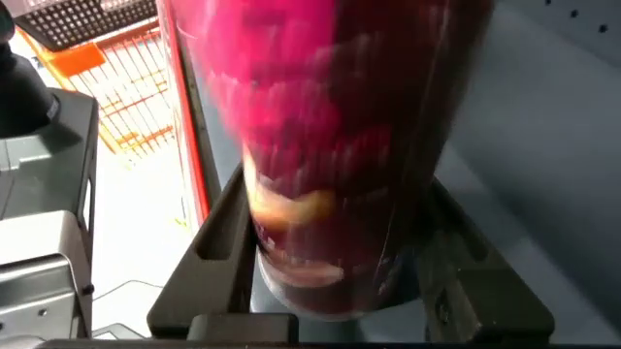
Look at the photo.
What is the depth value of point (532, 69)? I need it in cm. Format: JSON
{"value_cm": 25.4}

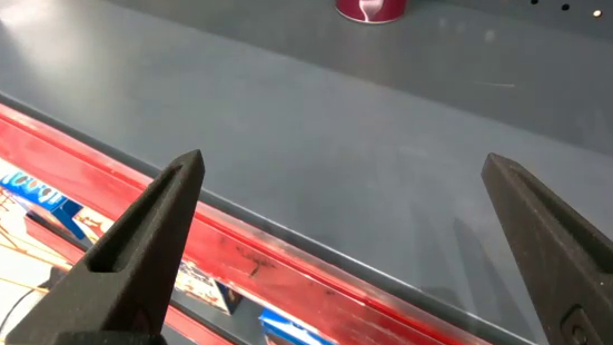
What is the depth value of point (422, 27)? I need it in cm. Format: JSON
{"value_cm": 34.9}

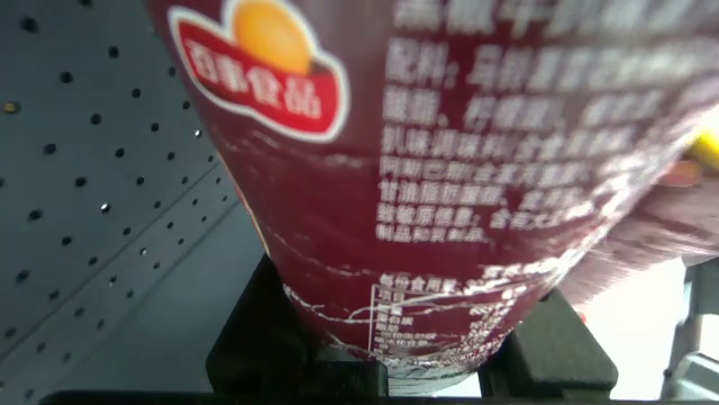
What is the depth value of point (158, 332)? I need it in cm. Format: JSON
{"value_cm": 28.9}

